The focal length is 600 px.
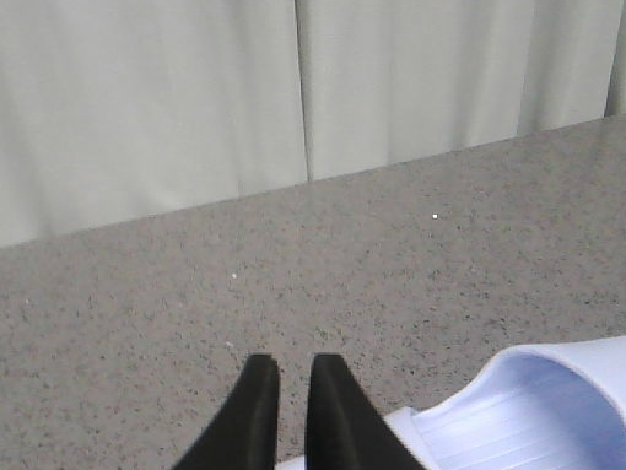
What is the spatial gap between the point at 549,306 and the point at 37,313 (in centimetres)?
38.5

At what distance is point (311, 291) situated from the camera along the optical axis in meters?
0.476

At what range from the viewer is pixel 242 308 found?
459mm

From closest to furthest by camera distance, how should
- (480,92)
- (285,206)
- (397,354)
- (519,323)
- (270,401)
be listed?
1. (270,401)
2. (397,354)
3. (519,323)
4. (285,206)
5. (480,92)

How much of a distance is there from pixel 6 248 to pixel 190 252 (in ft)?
0.526

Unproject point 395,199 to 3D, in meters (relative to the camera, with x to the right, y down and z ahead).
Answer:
(0.082, -0.035, 0.598)

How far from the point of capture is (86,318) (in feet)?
1.468

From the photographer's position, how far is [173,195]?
0.569 m

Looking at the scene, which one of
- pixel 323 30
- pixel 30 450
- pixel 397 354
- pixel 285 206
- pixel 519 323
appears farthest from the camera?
pixel 285 206

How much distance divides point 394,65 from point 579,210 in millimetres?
224

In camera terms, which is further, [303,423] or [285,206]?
[285,206]

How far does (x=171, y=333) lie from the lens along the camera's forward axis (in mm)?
436

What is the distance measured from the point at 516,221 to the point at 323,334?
0.777 feet

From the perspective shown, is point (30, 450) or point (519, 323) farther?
point (519, 323)

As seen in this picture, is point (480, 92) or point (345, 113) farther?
point (480, 92)

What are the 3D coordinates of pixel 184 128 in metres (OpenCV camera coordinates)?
(-0.115, -0.096, 0.537)

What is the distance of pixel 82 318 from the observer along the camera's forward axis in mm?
447

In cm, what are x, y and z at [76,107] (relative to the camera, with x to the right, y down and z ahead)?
(-19.4, -10.5, 49.4)

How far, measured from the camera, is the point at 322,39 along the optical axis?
539 millimetres

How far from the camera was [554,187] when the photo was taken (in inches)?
24.47

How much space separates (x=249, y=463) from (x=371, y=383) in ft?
1.093

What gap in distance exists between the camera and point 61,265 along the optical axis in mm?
501

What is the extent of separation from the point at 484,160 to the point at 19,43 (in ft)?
1.534
